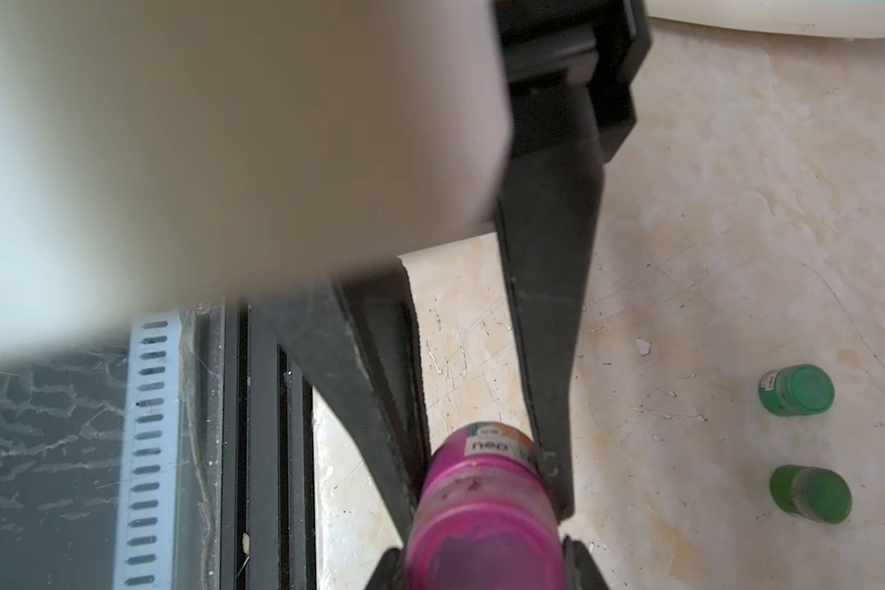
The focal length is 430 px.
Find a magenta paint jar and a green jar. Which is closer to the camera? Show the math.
Magenta paint jar: pixel (486, 567), depth ≈ 8.7 cm
Green jar: pixel (798, 388), depth ≈ 30.5 cm
Comparison: 8.7 < 30.5
Closer to the camera: magenta paint jar
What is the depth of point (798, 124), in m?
0.399
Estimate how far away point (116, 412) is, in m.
0.314
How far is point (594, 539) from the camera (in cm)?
30.8
